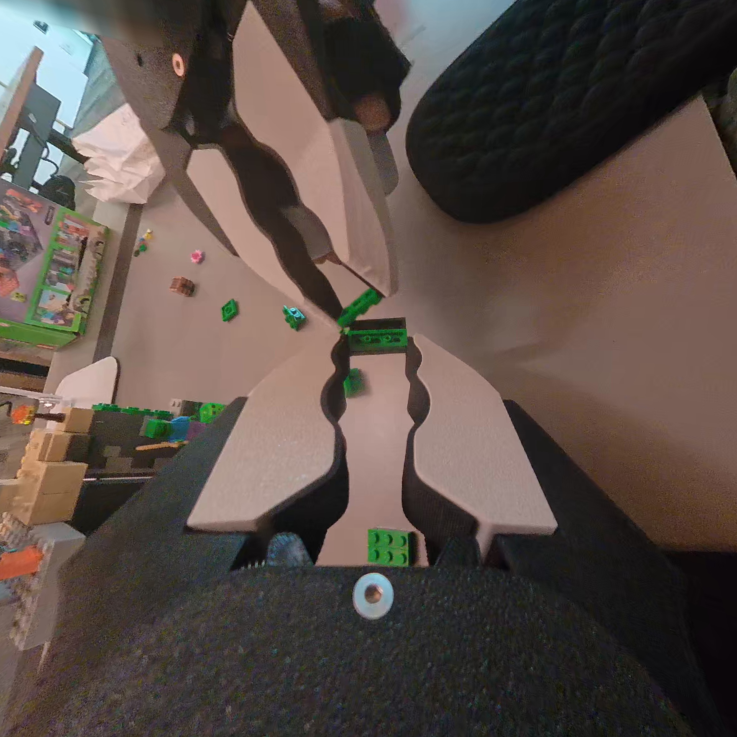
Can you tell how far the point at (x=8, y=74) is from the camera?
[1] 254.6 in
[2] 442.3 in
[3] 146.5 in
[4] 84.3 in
3
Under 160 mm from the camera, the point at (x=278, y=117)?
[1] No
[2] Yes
2
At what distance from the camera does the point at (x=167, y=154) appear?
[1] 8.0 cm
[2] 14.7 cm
2
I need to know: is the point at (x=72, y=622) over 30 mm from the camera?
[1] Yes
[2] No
1
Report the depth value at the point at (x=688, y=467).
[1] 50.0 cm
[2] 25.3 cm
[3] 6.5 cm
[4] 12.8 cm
4
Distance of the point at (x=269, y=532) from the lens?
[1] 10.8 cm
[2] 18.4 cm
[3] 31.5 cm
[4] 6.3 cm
4
